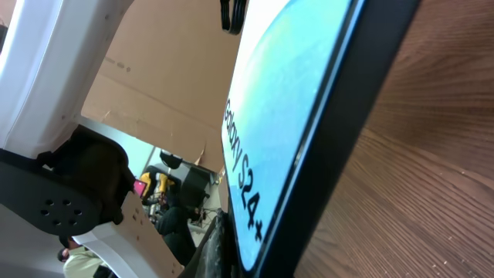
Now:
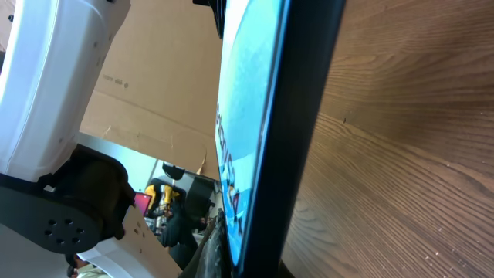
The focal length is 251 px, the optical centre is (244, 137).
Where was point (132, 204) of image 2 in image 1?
[131, 189]
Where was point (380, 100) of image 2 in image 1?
[392, 100]
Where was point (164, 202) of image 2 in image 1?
[159, 190]
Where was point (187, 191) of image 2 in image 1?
[182, 180]
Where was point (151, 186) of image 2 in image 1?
[147, 173]
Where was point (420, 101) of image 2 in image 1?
[435, 104]
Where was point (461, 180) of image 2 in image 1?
[476, 189]
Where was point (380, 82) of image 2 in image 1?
[393, 82]
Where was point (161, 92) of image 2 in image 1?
[164, 78]
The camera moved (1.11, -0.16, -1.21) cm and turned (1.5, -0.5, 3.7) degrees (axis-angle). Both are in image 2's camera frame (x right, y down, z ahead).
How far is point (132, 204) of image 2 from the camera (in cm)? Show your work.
In image 1: (131, 189)
Lens distortion: small
Without the rotation = (131, 189) rotated by (-1.5, 0.5, -3.7) degrees = (137, 203)
Shift in x = 137 - 132 = 5 px, too small to triangulate
Estimated depth ~ 30.4 cm
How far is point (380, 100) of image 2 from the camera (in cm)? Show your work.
In image 1: (392, 100)
Lens distortion: small
Without the rotation = (392, 100) rotated by (-1.5, 0.5, -3.7) degrees = (392, 97)
Shift in x = 392 - 380 = 12 px
Pixels from centre = 392 - 244 = 148 px
Depth = (focal length * move right - pixels from centre * move ahead) / shift = (251 * 1.11 - 148 * (-1.21)) / 12 = (278.61 - (-179.08)) / 12 = 457.69 / 12 = 38.1 cm
